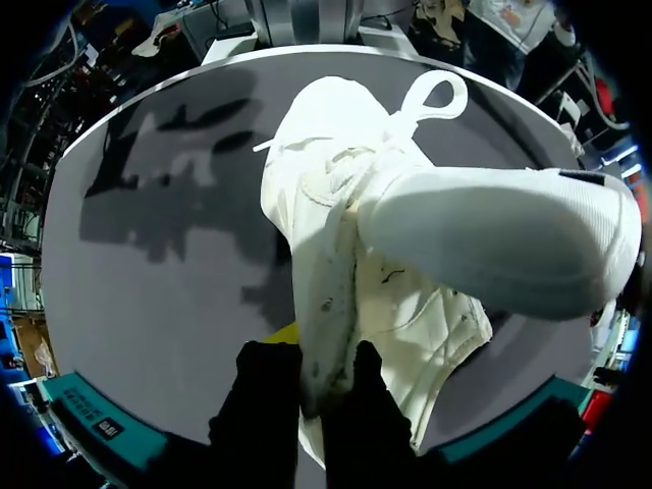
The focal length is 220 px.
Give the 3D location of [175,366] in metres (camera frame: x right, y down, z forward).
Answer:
(-0.176, 0.154, 0.192)

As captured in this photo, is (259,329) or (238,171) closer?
(259,329)

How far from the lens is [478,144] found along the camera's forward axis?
0.716 ft

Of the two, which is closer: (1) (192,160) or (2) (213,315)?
(2) (213,315)

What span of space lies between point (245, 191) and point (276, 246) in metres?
0.069

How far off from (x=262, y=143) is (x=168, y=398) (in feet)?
1.194

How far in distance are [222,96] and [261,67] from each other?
0.253 feet

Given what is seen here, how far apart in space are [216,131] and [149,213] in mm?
137

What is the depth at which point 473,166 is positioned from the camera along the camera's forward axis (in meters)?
0.214

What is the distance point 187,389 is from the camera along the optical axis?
0.188 m

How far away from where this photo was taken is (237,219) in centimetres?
21.2

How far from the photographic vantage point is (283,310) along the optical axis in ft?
0.656

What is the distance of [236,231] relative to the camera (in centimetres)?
21.0

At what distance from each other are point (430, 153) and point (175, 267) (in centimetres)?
32.6

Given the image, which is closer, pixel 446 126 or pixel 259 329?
pixel 259 329

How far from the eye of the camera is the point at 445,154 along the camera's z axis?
8.51 inches

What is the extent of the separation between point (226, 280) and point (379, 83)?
31.9 cm

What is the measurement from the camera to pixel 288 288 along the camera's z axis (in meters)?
0.202

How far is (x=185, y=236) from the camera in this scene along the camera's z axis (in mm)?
211

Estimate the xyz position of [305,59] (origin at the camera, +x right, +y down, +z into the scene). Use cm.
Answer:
(-1.9, -28.1, 24.2)

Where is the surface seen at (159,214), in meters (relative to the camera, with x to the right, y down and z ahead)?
(-0.197, -0.035, 0.216)
